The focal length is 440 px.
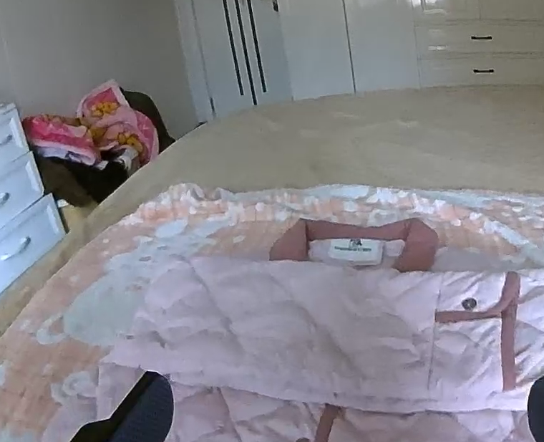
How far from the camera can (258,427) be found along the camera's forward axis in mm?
374

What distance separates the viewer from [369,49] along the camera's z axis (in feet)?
8.139

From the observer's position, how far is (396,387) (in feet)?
1.148

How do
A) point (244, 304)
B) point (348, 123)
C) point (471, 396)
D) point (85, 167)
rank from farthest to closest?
point (85, 167) → point (348, 123) → point (244, 304) → point (471, 396)

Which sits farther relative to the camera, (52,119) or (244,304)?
(52,119)

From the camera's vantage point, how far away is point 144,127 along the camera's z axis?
229.5 centimetres

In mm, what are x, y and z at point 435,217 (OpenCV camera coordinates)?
(264, -8, 681)

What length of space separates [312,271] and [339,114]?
3.389 feet

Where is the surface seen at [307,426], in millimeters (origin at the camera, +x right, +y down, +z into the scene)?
(27, 184, 365)

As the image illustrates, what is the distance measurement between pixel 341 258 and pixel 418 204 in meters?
0.211

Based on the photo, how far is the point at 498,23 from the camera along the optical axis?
2146 mm

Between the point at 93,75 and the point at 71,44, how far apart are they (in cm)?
26.2

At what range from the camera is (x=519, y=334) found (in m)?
0.356

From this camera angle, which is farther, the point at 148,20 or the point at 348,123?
the point at 148,20

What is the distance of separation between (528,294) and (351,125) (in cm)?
96.2

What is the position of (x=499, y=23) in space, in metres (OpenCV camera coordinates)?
(1.268, -1.195, 2.144)

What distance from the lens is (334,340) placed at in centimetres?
39.7

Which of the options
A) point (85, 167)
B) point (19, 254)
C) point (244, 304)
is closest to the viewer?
point (244, 304)

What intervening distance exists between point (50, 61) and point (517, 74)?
8.757 ft

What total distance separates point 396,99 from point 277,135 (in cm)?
48.6

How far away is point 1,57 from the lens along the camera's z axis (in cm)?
174.8

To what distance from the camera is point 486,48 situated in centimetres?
224.0
